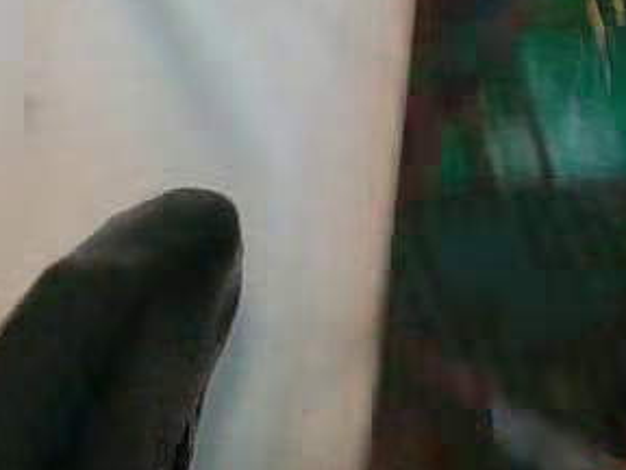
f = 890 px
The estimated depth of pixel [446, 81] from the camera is 0.14 meters.
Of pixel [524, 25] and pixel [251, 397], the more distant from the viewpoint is pixel [524, 25].
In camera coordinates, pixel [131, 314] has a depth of 0.07 meters.
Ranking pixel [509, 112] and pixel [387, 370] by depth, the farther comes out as pixel [509, 112].
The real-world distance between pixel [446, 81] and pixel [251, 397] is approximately 0.06 meters.
